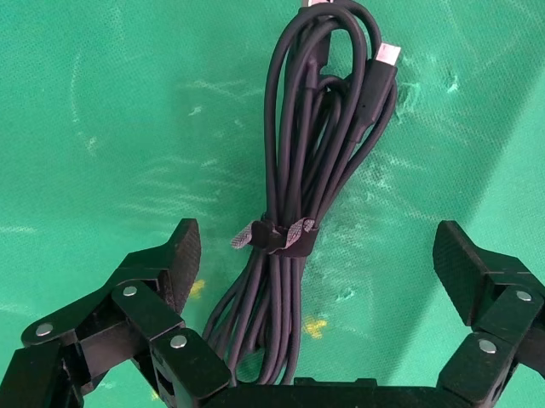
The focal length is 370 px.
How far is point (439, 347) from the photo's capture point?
18.3cm

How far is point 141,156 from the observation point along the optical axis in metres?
0.17

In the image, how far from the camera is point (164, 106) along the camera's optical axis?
6.41 inches

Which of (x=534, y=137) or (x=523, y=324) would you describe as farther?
(x=534, y=137)

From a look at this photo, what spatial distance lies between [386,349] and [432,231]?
0.216 feet

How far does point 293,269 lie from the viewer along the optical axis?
0.524 feet

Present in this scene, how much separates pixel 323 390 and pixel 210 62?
0.13m

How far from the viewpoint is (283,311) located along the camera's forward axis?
16.4 cm

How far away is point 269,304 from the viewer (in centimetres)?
16.8

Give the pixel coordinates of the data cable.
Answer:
(302, 169)

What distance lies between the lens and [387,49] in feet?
0.44

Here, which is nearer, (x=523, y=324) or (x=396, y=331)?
(x=523, y=324)

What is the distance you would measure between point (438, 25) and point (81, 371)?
176mm

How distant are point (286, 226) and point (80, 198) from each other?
96 millimetres

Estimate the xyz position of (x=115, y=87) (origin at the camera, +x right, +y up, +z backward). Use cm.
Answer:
(-6.6, 4.9, -16.2)

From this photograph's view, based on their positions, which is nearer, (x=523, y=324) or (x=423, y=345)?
(x=523, y=324)

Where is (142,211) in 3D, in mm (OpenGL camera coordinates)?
(-59, -3, -173)

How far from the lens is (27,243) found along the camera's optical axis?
7.04 inches
